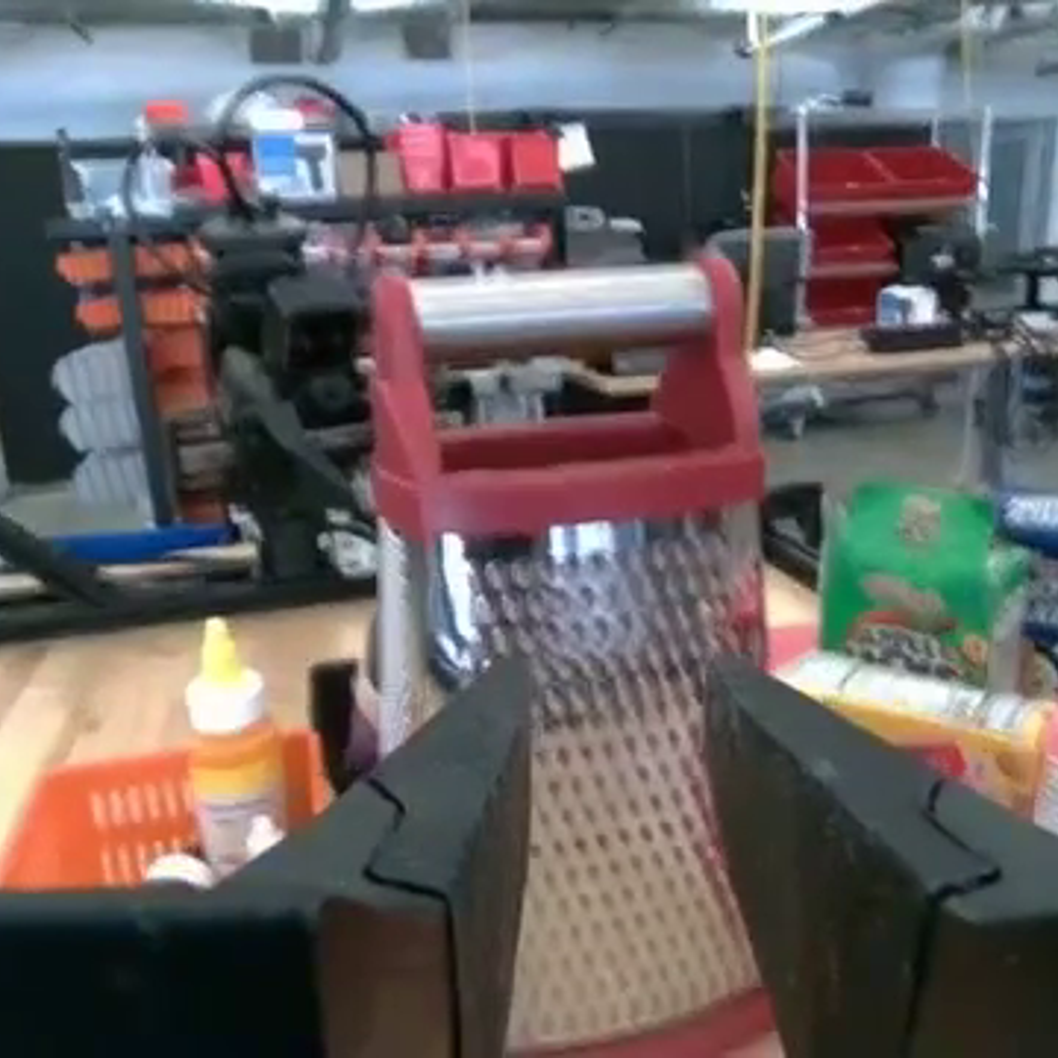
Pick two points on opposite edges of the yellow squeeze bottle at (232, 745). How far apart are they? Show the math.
Physical size ≈ 3.2 cm
Opposite edges: (191, 747), (279, 743)
Apparent size = √((279 - 191)² + (747 - 743)²) = 88 px
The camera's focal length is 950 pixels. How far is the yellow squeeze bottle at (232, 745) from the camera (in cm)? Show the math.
Depth = focal length · physical size / apparent size = 950 · 3.2 / 88 = 34.5 cm
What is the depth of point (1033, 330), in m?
2.634
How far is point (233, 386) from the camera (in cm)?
57.3
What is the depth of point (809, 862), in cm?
7.6
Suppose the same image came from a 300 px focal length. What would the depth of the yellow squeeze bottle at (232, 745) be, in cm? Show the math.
Depth = focal length · physical size / apparent size = 300 · 3.2 / 88 = 10.9 cm
